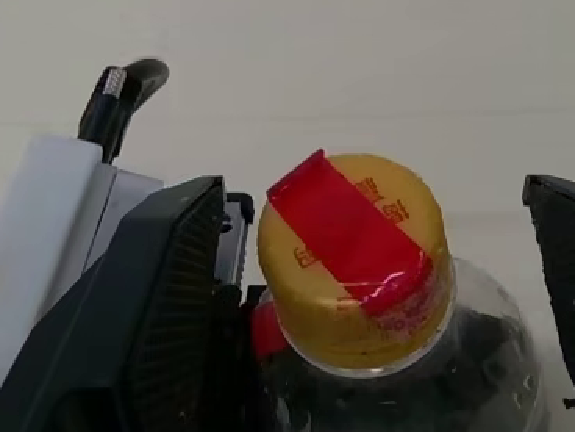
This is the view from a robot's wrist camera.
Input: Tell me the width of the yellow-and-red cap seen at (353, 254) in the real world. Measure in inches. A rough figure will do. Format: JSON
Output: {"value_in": 1}
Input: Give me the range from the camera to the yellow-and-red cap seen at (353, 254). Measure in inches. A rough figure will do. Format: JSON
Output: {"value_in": 4}
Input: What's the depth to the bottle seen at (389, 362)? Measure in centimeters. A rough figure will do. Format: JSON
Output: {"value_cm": 10}
